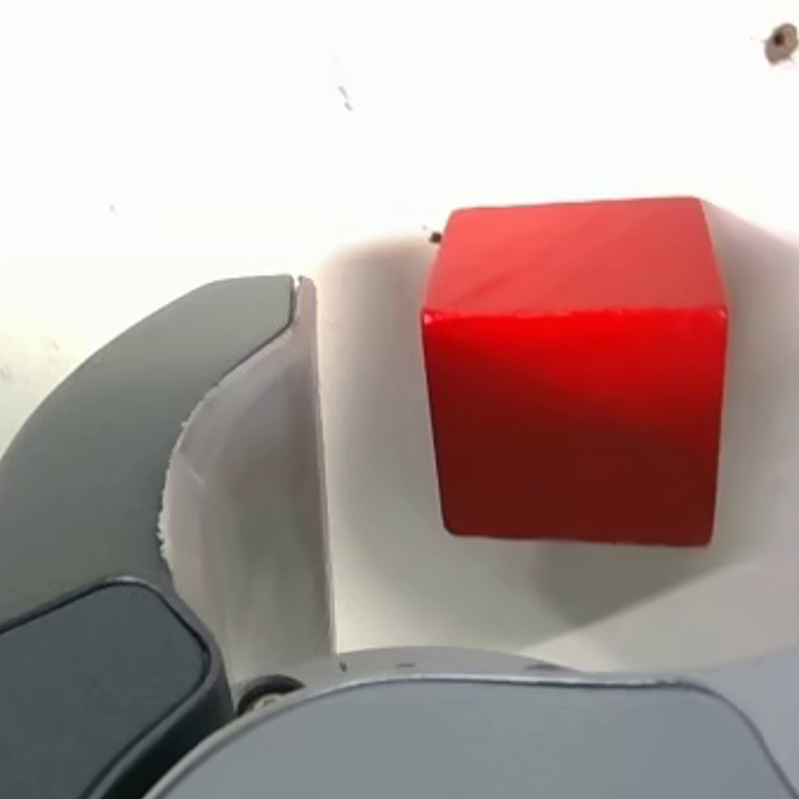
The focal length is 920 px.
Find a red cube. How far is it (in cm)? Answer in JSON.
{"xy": [576, 319], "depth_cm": 12.1}
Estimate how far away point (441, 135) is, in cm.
15.2
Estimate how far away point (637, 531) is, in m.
0.134
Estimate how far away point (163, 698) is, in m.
0.065
